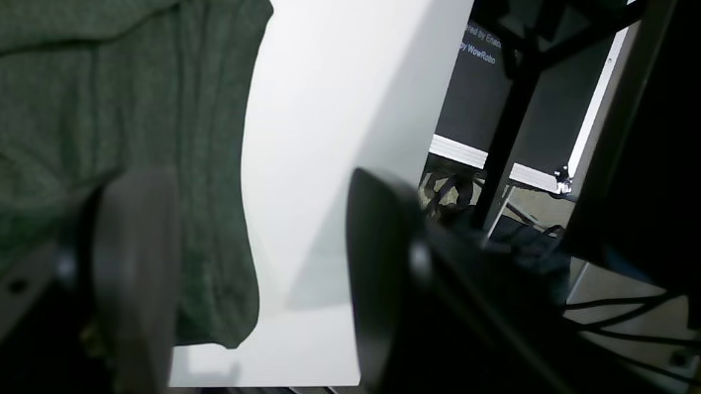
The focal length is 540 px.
<question>Check whether the distance from the camera to pixel <342, 75> exceeds 4.4 inches. (yes/no)</question>
<answer>Yes.</answer>
<question>Using depth, how far is pixel <227, 256> from pixel <4, 64>, in inches?</question>
<answer>About 4.5 inches.</answer>
<question>Which is the closer of the two, pixel <298, 179> or pixel <4, 64>?</question>
<answer>Pixel <4, 64>.</answer>
<question>Which of pixel <150, 4> or pixel <227, 256> is the shorter distance from the camera?</question>
<answer>Pixel <150, 4>.</answer>
<question>Find out if pixel <119, 135> is farther than 4 inches from the camera
(yes/no)</question>
<answer>Yes.</answer>
<question>distance camera pixel <632, 90>
Measure in inches.</question>
<answer>About 10.1 inches.</answer>
<question>Please determine how far apart pixel <150, 4> and pixel <298, 179> are. Measure in inches.</question>
<answer>About 4.1 inches.</answer>
<question>Distance from pixel <632, 90> to pixel <342, 75>, in inches?</question>
<answer>About 5.0 inches.</answer>
